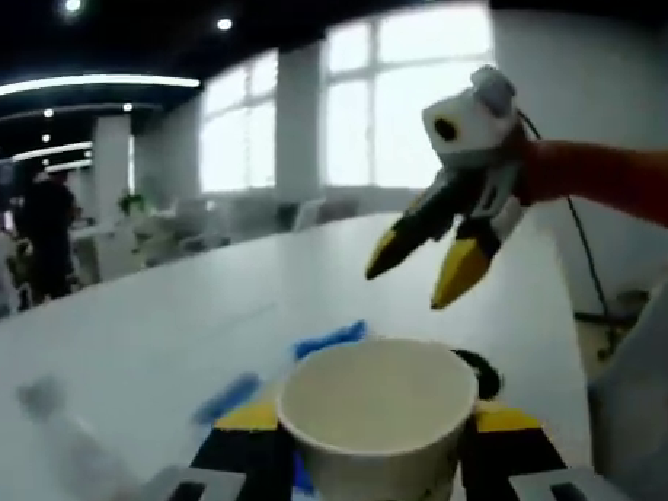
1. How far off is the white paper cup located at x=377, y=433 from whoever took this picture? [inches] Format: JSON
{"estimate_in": 2.8}
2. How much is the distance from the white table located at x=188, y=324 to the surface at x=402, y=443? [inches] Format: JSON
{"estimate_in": 22.2}
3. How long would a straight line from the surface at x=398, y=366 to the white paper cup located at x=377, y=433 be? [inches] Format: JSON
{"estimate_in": 1.3}
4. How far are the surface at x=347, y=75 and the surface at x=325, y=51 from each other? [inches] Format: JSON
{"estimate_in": 17.0}
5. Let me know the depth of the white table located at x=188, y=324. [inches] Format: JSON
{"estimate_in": 21.1}
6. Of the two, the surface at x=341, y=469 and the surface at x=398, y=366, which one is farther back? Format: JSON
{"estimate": "surface at x=398, y=366"}
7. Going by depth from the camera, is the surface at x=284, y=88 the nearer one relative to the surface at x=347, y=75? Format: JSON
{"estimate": false}
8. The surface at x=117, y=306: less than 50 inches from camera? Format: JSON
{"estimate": true}
